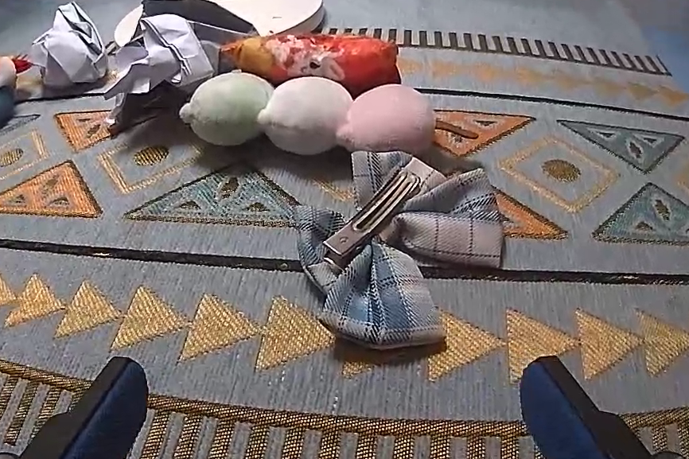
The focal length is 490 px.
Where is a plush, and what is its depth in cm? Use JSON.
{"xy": [221, 112], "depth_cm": 20.6}
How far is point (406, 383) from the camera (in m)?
0.143
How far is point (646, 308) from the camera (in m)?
0.154
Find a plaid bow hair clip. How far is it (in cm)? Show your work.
Pixel: (358, 263)
Opposite edges: (298, 250), (501, 250)
Span in pixels = 501 - 298 = 203 px
True span: about 7.3 cm
Distance from the camera = focal length * true span / span in pixels = 490 * 7.3 / 203 = 17.6 cm
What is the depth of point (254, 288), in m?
0.172
